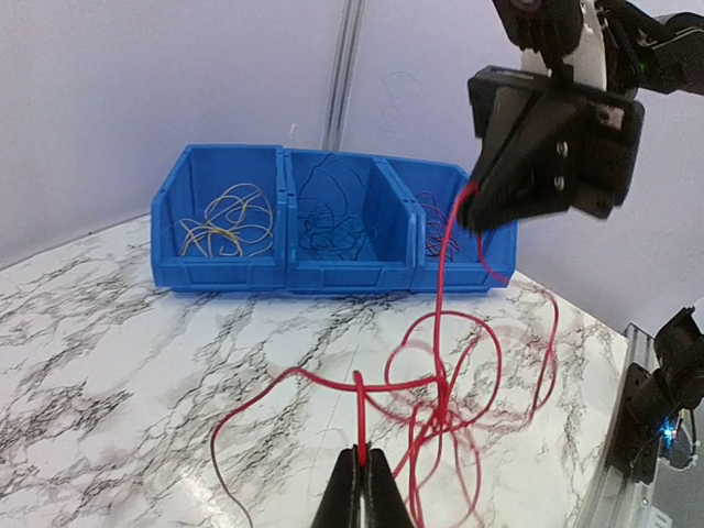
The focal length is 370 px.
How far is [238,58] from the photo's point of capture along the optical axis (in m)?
0.551

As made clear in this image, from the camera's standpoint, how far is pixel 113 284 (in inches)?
15.90

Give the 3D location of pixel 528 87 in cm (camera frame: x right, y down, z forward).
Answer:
(8.8, -9.6, 16.3)

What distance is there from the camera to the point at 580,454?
312 mm

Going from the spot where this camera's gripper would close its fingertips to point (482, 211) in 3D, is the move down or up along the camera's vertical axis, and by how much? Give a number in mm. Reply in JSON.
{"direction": "up", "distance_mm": 79}

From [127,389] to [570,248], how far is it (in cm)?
65.8

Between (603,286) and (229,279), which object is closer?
(229,279)

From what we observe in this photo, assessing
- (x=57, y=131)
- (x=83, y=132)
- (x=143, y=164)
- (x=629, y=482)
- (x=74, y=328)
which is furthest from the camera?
(x=143, y=164)

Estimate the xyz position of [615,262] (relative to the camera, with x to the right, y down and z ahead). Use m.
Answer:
(0.424, -0.015, 0.515)

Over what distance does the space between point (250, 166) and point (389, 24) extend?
409 millimetres

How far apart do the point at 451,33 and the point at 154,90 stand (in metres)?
0.512

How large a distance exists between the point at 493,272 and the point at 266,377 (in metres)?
0.314

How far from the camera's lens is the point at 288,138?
736 millimetres

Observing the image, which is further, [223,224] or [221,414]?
[223,224]

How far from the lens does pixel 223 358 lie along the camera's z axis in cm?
35.4

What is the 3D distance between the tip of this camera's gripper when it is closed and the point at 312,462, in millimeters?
221

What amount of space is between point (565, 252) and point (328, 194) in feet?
1.367

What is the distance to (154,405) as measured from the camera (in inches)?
11.49

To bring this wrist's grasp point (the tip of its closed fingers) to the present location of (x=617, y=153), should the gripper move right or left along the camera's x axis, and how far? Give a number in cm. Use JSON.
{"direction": "right", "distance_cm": 13.4}

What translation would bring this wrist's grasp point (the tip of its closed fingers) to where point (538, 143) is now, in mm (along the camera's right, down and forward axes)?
(80, -111, 56)

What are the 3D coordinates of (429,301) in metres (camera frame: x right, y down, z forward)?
(0.093, 0.040, 0.483)

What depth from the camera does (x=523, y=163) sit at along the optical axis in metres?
0.151

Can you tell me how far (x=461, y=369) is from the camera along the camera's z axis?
15.55 inches

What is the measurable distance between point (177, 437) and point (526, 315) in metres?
0.459

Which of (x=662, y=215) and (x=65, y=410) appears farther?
(x=662, y=215)

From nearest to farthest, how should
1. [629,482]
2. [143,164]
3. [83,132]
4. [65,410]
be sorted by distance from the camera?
[65,410], [629,482], [83,132], [143,164]

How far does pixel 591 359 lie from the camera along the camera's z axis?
434 millimetres
